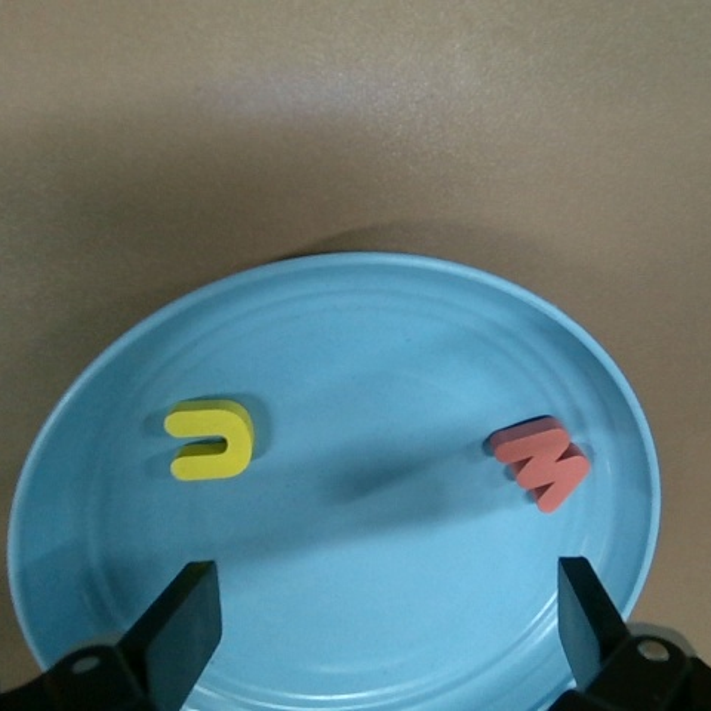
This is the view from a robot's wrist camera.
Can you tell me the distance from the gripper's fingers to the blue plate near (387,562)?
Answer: 4 cm
